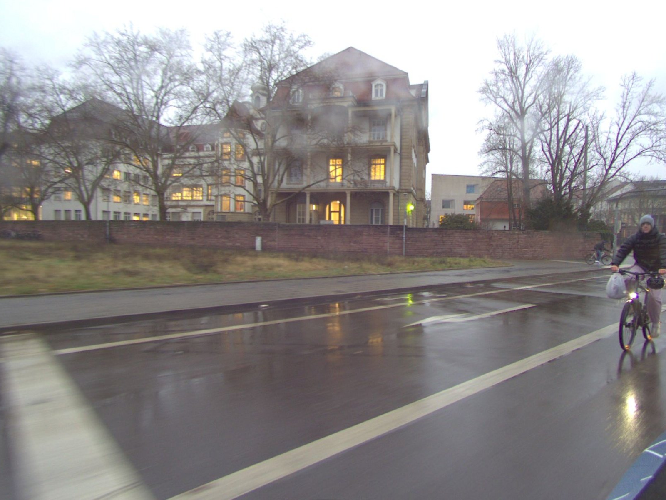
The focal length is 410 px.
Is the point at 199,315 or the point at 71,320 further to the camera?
the point at 199,315

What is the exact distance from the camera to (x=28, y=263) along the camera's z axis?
13693mm

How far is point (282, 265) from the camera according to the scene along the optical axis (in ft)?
53.0

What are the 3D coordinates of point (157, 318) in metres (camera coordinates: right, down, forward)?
(-3.42, 1.27, 8.00)

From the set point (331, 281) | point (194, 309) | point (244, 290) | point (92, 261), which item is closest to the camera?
point (194, 309)

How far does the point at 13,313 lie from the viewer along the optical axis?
7.36 meters

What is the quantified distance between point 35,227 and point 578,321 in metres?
55.2

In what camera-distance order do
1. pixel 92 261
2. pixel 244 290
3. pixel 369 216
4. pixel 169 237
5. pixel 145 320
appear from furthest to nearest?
1. pixel 369 216
2. pixel 169 237
3. pixel 92 261
4. pixel 244 290
5. pixel 145 320

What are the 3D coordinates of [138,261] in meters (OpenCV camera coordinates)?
(-6.97, 0.41, 14.75)

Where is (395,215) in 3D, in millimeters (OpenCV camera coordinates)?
(6736, -3552, 44508)

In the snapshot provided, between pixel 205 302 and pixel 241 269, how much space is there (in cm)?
529

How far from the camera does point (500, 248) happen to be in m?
32.7

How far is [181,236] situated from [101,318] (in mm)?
31313

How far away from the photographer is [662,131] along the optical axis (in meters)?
35.5

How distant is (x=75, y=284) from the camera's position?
398 inches

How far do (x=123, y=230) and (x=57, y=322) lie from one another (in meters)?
36.5

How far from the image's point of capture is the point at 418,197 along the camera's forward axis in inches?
2132

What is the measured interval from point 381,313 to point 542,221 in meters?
30.1

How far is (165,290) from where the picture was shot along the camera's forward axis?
34.3 ft

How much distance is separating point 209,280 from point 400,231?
869 inches

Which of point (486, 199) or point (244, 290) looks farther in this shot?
point (486, 199)

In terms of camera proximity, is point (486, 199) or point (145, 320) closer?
point (145, 320)

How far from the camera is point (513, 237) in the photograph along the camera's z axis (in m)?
33.0
